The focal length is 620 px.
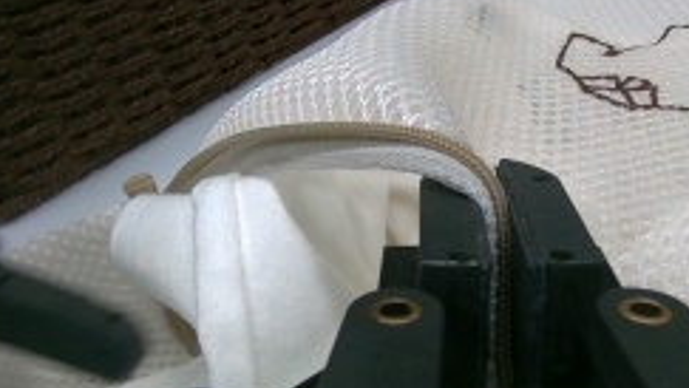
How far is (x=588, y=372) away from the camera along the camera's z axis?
0.074 metres

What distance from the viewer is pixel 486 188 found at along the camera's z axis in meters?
0.098

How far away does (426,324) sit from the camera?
68 mm

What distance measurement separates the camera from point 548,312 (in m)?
0.075

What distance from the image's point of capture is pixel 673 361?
5.9 centimetres

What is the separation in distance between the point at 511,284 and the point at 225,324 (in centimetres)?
5.7

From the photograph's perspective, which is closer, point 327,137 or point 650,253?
point 327,137

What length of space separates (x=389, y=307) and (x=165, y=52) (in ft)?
0.895

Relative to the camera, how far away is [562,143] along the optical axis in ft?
0.663

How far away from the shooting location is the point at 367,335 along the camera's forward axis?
0.067 meters

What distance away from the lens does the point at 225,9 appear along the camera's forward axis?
328 mm

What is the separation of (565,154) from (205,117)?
0.670ft

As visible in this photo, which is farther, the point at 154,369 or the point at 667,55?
the point at 667,55

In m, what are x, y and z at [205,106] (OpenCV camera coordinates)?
(-0.073, -0.048, 0.344)

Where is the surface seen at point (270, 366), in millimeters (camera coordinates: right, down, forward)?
(-12, 30, 111)

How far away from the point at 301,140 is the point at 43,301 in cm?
8.1

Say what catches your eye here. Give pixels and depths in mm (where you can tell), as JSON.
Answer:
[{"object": "soft white folded cloth", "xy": [245, 256]}, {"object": "emblem", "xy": [667, 66], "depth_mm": 227}]

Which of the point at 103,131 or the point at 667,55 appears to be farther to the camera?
the point at 103,131
